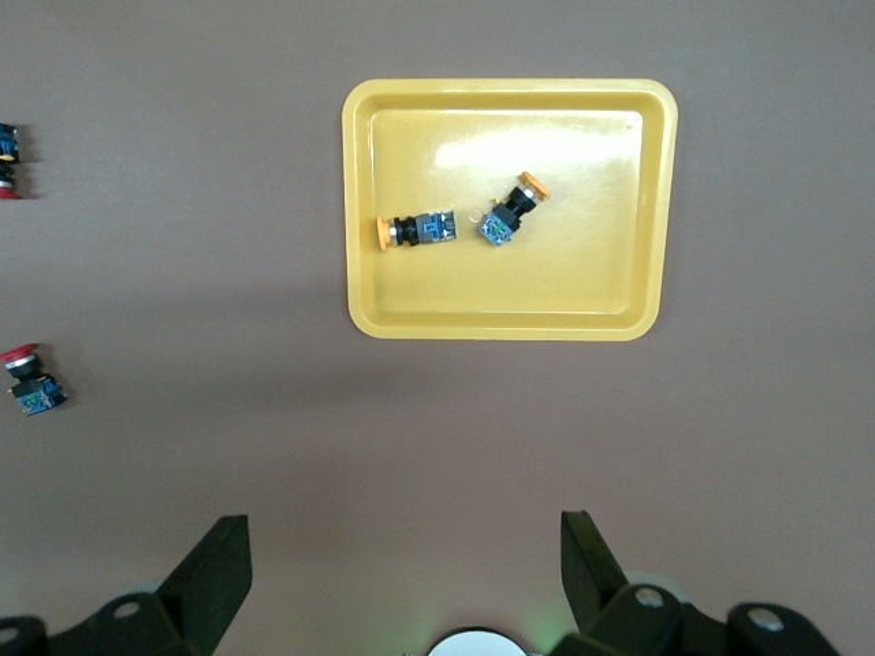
**Question:** What does the shallow yellow plastic tray measure across?
**Answer:** about 33.1 centimetres

**Question:** Depth reading at the shallow yellow plastic tray?
**Answer:** about 55.8 centimetres

